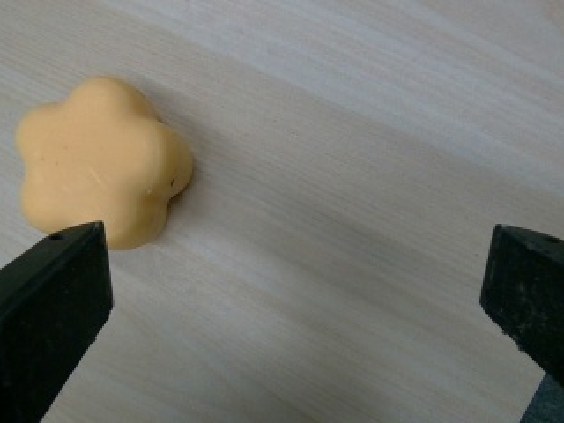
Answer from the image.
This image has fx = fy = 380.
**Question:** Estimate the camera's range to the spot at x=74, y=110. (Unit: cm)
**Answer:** 13.3

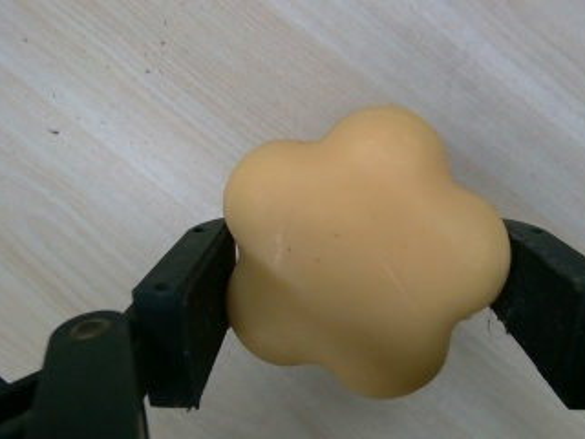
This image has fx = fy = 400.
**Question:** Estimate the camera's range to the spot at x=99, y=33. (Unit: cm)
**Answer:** 16.1

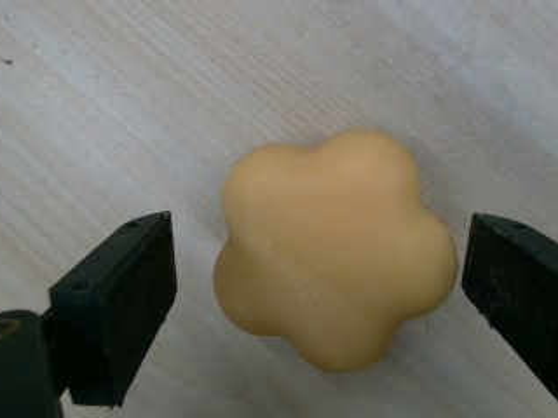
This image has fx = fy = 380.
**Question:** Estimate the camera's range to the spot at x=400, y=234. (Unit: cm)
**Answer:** 9.0

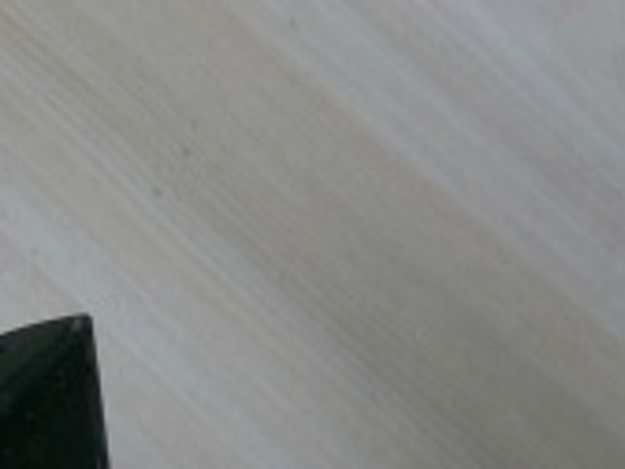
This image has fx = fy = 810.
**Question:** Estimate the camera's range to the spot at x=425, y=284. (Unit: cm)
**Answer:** 19.5

